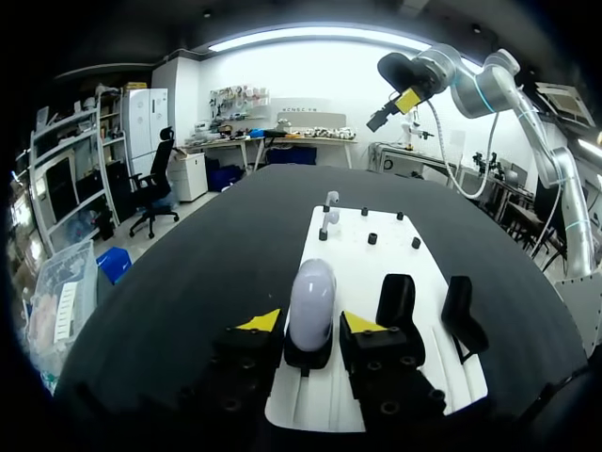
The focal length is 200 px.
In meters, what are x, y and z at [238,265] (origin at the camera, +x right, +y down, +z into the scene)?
(-0.084, 0.031, 0.206)

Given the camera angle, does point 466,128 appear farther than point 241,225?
Yes

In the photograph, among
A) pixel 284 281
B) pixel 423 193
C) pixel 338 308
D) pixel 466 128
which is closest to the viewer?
pixel 338 308

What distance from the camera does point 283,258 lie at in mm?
221

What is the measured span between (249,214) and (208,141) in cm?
305.8

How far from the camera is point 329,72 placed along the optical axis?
2.227 m

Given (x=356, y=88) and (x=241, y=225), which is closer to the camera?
(x=241, y=225)

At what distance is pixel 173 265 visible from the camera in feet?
0.638

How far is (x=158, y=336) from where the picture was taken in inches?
4.50

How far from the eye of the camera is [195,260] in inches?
8.11

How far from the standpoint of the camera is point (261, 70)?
7.439 ft

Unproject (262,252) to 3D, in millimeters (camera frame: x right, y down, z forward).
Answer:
(-61, 19, 227)

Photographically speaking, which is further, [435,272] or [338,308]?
[435,272]

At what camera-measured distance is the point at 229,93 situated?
246.7 cm

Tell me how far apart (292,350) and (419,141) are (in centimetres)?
309.7

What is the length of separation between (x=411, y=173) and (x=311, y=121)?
170.5 cm

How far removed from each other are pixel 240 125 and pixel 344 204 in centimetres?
323.6

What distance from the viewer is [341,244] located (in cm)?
23.3

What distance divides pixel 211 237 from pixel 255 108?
10.543 feet

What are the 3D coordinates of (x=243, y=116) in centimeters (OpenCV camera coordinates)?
(-117.3, -196.9, 266.1)

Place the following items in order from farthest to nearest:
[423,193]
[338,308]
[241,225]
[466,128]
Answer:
[466,128] > [423,193] > [241,225] > [338,308]

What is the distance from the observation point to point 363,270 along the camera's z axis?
0.193 m

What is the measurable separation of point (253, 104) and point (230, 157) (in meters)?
0.963
